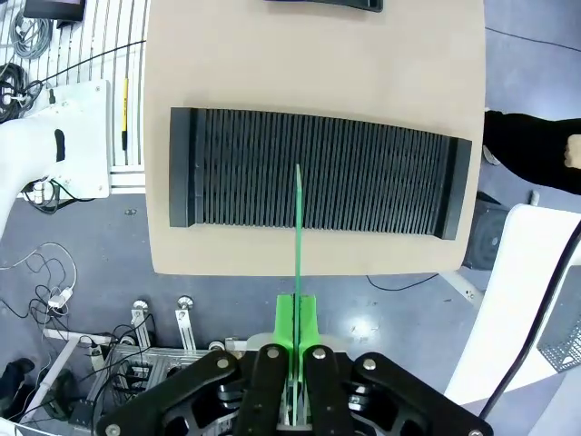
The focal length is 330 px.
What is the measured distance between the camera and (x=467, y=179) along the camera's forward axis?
21.30 inches

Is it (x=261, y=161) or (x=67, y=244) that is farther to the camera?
(x=67, y=244)

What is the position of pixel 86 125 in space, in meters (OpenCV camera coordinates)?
(-0.400, -0.199, 0.529)

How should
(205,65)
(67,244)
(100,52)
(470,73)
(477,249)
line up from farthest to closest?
(67,244), (477,249), (100,52), (470,73), (205,65)

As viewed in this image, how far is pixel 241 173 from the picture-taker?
0.486 metres

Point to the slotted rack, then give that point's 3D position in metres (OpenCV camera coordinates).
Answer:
(228, 191), at (-0.095, -0.055, 0.488)

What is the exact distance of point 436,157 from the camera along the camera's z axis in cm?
50.6

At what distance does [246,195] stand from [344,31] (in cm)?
31.0

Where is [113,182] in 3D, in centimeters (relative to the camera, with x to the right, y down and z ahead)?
(-37.2, -9.4, 60.8)

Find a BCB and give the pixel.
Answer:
(299, 213)

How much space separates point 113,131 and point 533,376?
1.395 m

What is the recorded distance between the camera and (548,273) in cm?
66.5

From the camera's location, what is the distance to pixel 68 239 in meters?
1.372

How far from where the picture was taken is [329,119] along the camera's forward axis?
47.4 centimetres

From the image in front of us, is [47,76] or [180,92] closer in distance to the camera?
[180,92]

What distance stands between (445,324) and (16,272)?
260.7 centimetres

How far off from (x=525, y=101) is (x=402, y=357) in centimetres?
170.0

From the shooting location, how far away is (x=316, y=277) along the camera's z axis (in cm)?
160.7

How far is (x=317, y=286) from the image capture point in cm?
162.4
